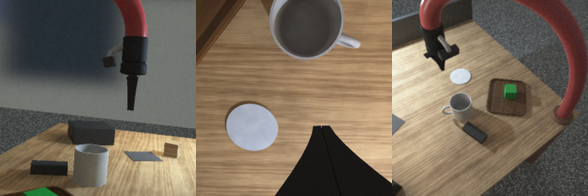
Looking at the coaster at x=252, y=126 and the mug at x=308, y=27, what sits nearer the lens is the mug.
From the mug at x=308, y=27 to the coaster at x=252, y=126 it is 8 in.
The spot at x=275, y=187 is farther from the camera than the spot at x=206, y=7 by 4 in.
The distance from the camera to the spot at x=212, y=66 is 12 in.
